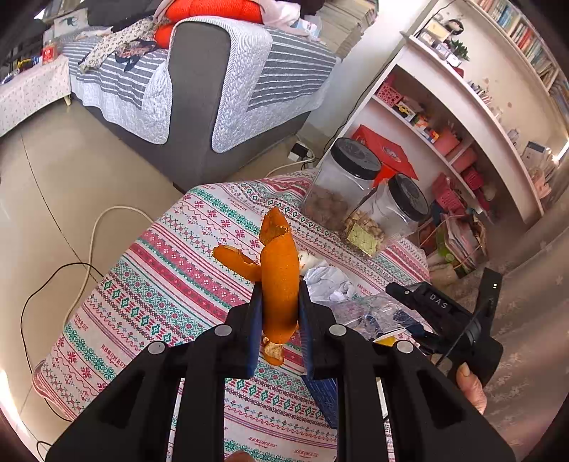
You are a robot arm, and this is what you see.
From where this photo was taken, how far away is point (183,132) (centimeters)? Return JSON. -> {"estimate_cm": 45.5}
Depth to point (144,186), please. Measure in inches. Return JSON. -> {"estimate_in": 23.5}
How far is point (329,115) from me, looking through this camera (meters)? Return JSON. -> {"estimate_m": 1.010}
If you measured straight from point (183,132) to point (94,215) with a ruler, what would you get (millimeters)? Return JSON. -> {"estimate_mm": 370}
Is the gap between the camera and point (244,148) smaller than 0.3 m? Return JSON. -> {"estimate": false}
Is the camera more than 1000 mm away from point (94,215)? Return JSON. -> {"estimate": false}
